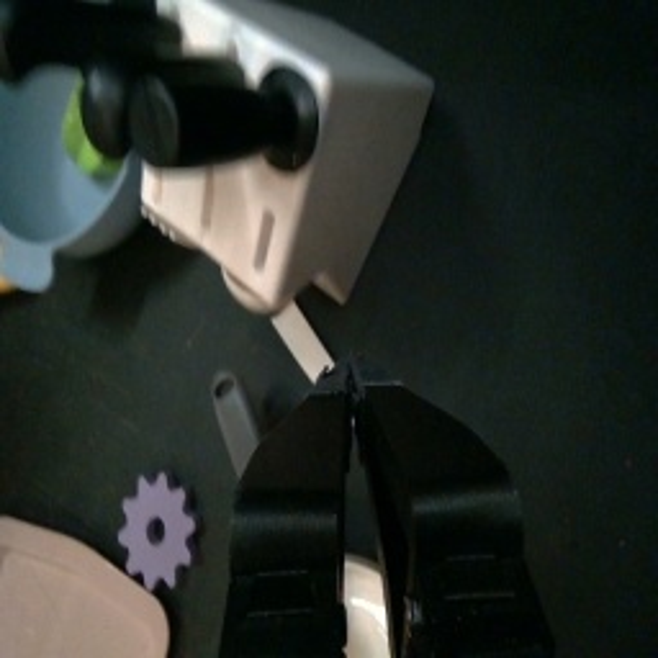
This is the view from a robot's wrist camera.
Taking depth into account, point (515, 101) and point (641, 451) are 16.4 cm apart.
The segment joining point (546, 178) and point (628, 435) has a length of 11.6 cm.
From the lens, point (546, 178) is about 23.6 cm away.
